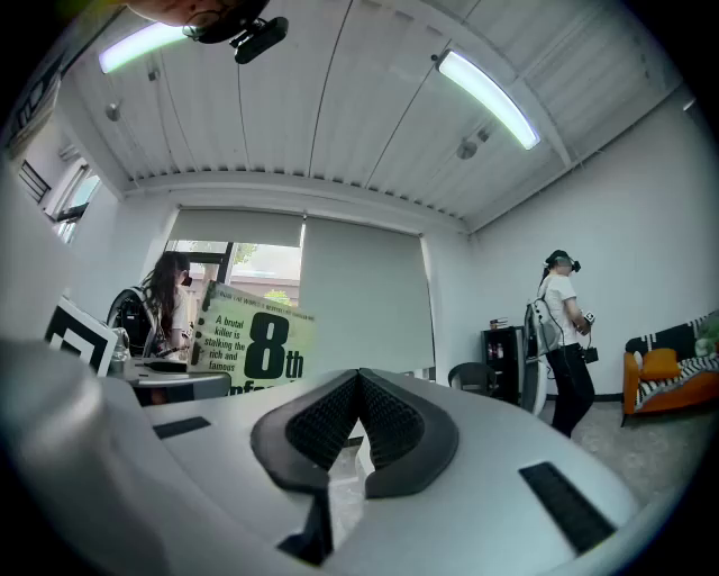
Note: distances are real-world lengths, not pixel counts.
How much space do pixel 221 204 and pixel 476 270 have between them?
3.841m

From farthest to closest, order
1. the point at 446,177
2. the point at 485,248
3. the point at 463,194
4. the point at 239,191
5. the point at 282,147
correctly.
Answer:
the point at 485,248, the point at 463,194, the point at 446,177, the point at 239,191, the point at 282,147

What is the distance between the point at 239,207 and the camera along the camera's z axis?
1740mm

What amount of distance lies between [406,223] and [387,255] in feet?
1.953

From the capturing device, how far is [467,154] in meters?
1.131

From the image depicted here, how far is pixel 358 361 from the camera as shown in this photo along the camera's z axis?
1.742 meters

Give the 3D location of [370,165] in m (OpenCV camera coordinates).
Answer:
(0.131, -1.394, 1.718)

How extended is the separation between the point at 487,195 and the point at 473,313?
1.777 metres

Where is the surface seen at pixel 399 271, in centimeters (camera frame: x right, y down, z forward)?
(54.3, -20.0, 223.1)

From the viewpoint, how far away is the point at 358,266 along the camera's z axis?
2055 millimetres

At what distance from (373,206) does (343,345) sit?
1.769 metres

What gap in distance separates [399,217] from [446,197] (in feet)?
2.552

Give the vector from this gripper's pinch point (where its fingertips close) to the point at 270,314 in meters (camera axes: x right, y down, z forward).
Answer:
(-0.116, -0.014, 0.113)

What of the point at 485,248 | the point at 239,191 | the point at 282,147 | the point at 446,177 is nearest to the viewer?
the point at 282,147

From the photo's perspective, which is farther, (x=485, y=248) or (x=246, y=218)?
(x=485, y=248)

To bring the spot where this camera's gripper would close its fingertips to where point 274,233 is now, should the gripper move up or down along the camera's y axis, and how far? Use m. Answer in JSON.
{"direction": "up", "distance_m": 0.682}

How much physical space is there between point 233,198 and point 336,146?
132.4cm

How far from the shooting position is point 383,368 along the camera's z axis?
1.805 m

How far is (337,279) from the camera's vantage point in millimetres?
1920

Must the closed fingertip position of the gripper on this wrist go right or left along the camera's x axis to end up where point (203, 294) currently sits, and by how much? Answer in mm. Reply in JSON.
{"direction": "left", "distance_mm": 164}

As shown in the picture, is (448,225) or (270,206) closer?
(270,206)

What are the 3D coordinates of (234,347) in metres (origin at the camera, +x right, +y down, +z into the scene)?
(-0.150, 0.073, 0.171)

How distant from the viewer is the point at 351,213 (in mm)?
2063

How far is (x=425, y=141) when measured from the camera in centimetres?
136.9

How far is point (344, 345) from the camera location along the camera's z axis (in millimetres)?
1743

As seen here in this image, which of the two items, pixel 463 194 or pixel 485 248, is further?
pixel 485 248

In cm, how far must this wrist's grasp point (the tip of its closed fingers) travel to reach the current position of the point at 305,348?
18.4
